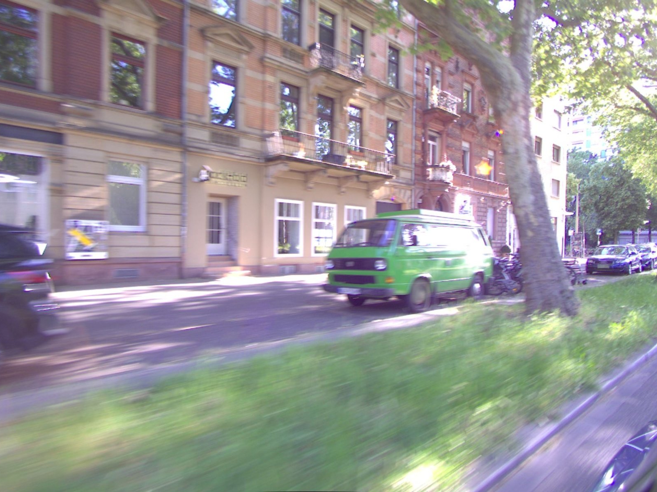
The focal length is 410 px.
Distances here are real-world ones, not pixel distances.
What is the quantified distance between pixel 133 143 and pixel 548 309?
11268 millimetres

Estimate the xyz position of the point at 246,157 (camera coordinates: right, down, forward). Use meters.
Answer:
(-2.94, -3.05, 14.40)

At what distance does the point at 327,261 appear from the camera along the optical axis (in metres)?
8.43

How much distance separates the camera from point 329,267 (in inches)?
334

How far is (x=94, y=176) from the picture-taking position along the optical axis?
36.3ft

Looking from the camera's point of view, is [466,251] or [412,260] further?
[466,251]

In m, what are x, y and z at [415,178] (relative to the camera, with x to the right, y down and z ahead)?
(4.55, -3.37, 21.50)

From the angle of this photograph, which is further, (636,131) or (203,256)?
(636,131)

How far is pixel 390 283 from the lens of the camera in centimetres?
748

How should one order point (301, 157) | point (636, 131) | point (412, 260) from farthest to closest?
point (636, 131), point (301, 157), point (412, 260)

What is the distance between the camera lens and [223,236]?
600 inches

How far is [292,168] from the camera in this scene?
1597cm

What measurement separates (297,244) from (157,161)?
20.9ft

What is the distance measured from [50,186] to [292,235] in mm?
8730

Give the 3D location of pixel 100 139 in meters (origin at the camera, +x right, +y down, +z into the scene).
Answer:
(-6.41, -2.88, 11.16)

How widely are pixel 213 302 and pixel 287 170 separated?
809 cm

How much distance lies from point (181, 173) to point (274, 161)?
3.41m

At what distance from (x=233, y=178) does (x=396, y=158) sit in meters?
9.83

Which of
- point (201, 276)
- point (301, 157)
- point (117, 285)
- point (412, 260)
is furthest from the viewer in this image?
point (301, 157)

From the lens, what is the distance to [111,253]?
11.4 metres

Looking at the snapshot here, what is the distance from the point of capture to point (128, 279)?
11.8 m

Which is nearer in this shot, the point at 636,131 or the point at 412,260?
the point at 412,260

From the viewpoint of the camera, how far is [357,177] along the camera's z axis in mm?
17120
